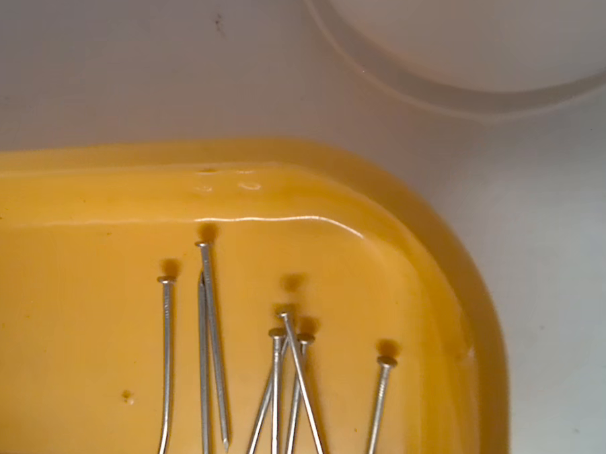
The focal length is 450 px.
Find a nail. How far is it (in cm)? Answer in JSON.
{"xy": [205, 248], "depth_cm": 16.1}
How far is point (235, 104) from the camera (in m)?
0.155
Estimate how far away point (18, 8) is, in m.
0.167
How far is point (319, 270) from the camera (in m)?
0.155
